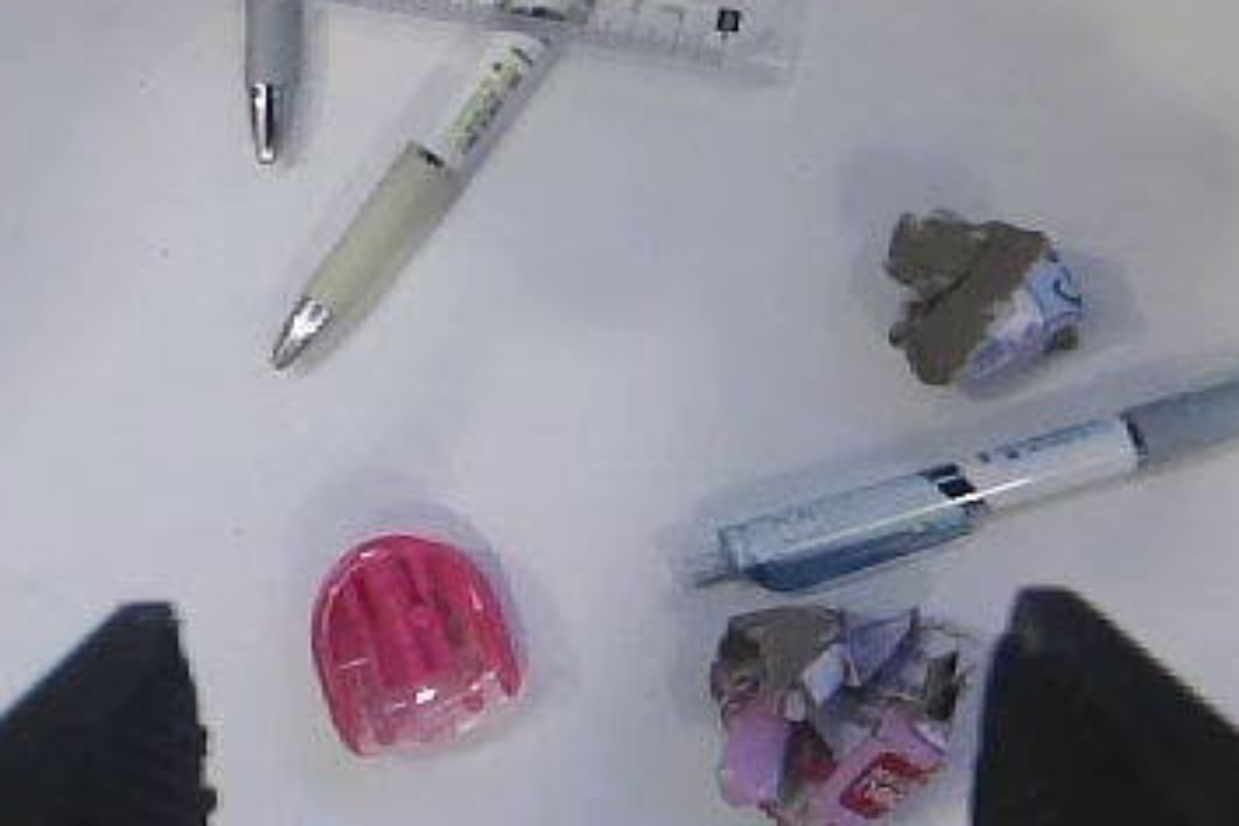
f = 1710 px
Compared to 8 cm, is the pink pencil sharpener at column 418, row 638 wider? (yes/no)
no
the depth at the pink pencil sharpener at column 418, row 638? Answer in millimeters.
The pink pencil sharpener at column 418, row 638 sits about 336 mm away.
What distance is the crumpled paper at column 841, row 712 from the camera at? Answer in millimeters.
Roughly 322 mm from the viewpoint.
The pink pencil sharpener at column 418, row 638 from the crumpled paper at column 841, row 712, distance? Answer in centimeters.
Estimated: 8.3 cm.
